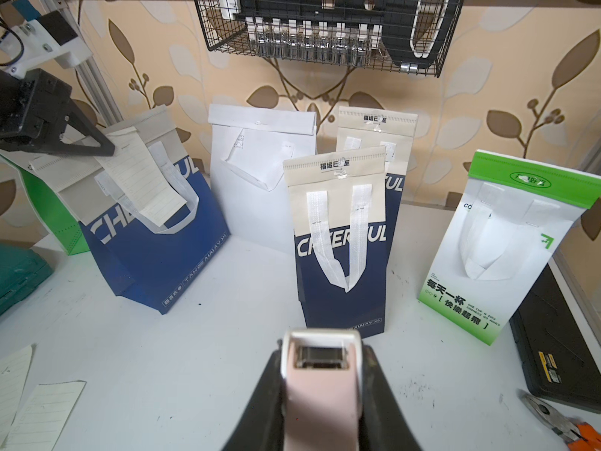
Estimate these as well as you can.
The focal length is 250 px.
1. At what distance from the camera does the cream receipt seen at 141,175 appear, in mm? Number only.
383
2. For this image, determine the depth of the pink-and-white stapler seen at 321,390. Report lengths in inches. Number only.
2.8
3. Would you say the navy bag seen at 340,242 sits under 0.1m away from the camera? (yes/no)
No
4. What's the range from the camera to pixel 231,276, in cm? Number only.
52.3
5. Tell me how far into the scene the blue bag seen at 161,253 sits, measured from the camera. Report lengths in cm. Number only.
44.1
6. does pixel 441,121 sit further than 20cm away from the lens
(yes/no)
Yes
